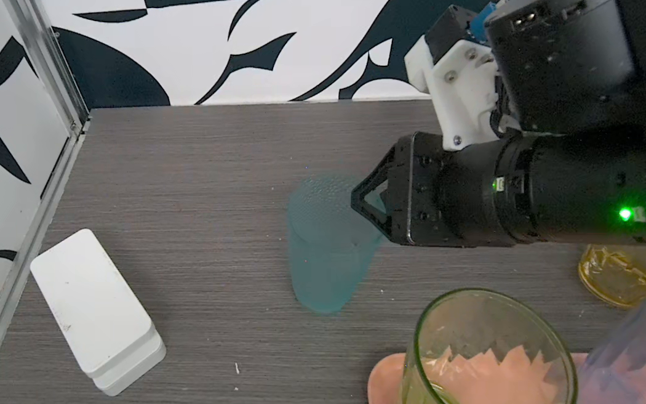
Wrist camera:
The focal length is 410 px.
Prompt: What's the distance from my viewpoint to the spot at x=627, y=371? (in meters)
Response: I'd say 0.306m.

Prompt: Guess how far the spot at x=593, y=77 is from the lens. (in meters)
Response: It's roughly 0.186m from the lens.

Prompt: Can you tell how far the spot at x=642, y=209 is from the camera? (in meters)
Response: 0.195m.

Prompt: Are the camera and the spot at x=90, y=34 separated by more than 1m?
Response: no

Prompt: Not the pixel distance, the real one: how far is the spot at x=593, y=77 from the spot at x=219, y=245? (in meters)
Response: Estimated: 0.356m.

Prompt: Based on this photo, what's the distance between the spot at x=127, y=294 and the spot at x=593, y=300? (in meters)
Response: The distance is about 0.442m.

